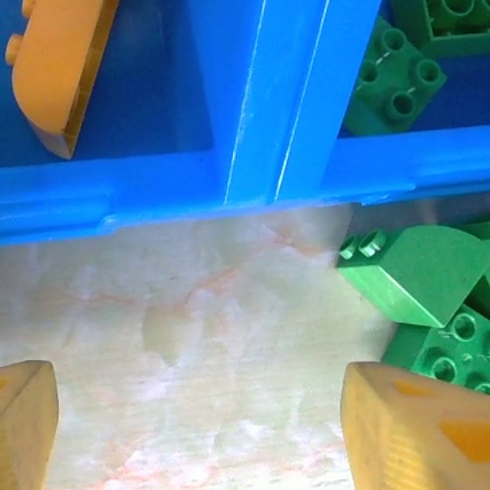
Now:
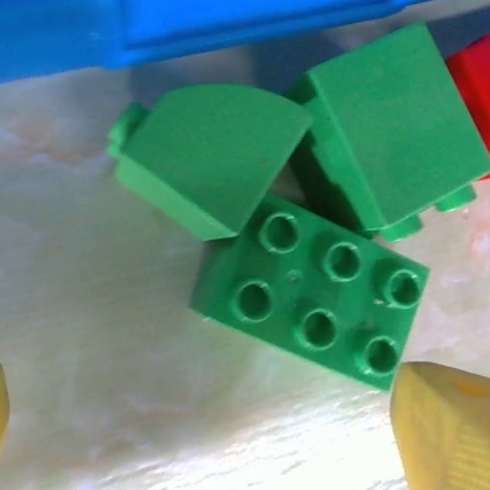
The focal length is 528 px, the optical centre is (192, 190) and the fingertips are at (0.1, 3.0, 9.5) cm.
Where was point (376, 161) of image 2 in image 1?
out of view
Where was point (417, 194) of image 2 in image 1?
out of view
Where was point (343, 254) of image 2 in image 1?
out of view
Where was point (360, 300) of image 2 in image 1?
out of view
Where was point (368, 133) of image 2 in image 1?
out of view
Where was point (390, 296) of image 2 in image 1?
out of view
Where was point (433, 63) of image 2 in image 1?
out of view
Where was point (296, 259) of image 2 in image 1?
[472, 346]
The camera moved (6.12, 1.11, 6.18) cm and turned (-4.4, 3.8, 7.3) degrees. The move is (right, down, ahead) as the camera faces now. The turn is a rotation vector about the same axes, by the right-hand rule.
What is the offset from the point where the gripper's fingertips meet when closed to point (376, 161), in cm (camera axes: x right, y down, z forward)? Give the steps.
Same point in image 1: out of view, so can't triangulate
Estimated depth ≈ 11.3 cm
Right of the camera = (x − centre x) × depth / focal length = (376 − 192) × 11.3 / 528 = 3.9 cm
Down from the camera = (y − centre y) × depth / focal length = (161 − 190) × 11.3 / 528 = -0.6 cm
Offset = (right, down, depth) − fingertips = (3.9, -0.6, 11.3) − (0.1, 3.0, 9.5) = (3.8, -3.6, 1.8) cm
Between the fingers? no
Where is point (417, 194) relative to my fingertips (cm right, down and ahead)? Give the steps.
Same point in image 1: out of view, so can't triangulate
Estimated depth ≈ 11.4 cm
Right of the camera = (x − centre x) × depth / focal length = (417 − 192) × 11.4 / 528 = 4.9 cm
Down from the camera = (y − centre y) × depth / focal length = (194 − 190) × 11.4 / 528 = 0.1 cm
Offset = (right, down, depth) − fingertips = (4.9, 0.1, 11.4) − (0.1, 3.0, 9.5) = (4.8, -2.9, 1.9) cm
Between the fingers? no
